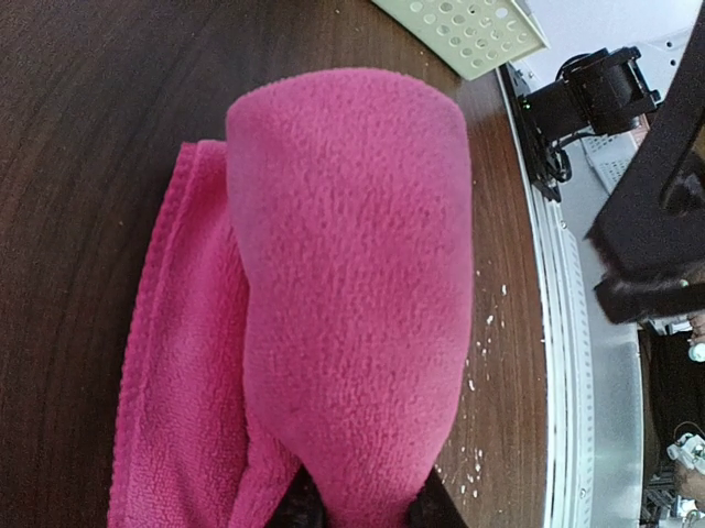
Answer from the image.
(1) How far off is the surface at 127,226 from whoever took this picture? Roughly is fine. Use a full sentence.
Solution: The distance from the camera to the surface at 127,226 comes out to 4 in.
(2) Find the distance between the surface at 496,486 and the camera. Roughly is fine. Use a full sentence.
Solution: The distance between the lens and the surface at 496,486 is 7 in.
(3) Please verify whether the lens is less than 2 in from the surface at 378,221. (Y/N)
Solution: N
